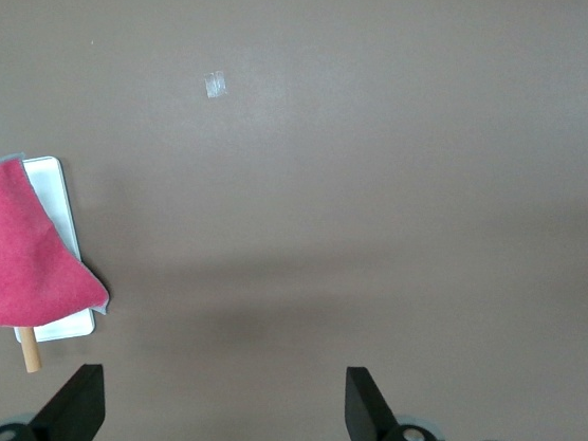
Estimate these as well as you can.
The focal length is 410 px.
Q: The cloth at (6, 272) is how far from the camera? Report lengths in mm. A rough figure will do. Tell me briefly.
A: I'd say 438 millimeters.
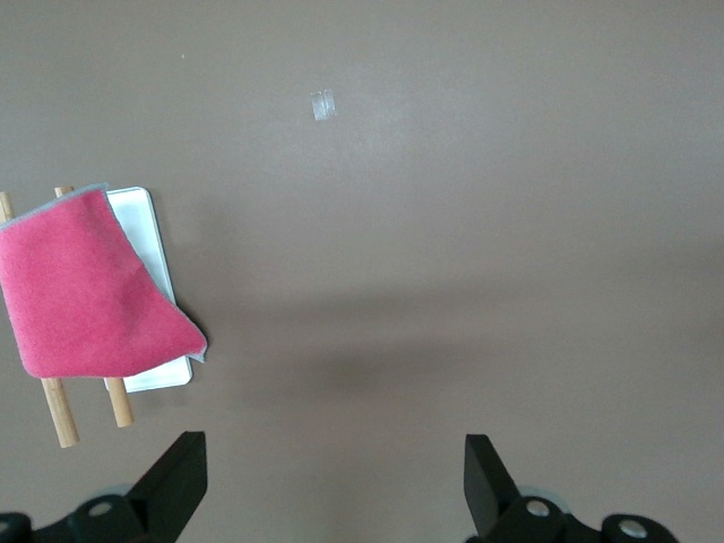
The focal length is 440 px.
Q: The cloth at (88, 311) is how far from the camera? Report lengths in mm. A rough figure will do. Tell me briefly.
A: I'd say 417 millimeters.
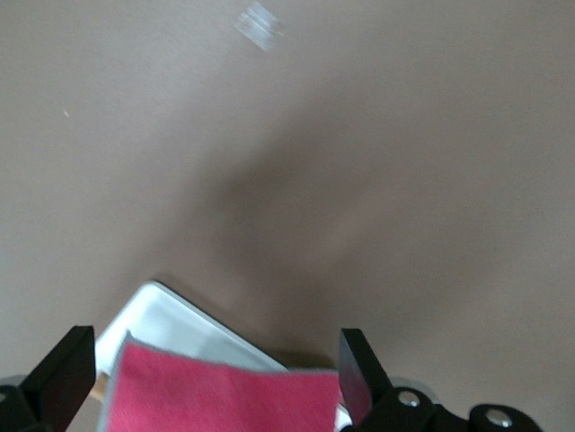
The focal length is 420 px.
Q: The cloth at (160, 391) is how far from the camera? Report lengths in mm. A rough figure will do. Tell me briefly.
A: I'd say 282 millimeters.
